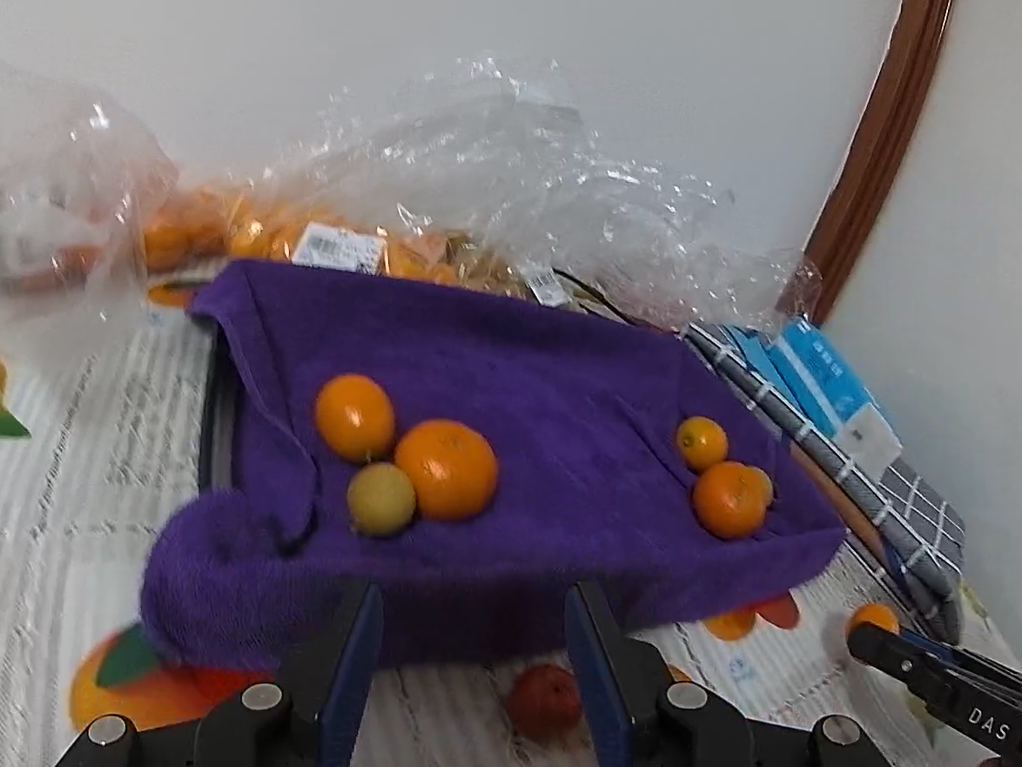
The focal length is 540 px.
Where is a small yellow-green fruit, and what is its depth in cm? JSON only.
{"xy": [383, 492], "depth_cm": 17.7}
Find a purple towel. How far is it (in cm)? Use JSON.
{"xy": [581, 401], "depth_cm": 32.3}
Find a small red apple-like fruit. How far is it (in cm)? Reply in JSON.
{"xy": [542, 704], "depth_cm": 14.7}
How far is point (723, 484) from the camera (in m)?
0.255
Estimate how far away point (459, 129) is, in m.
0.380
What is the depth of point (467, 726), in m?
0.150
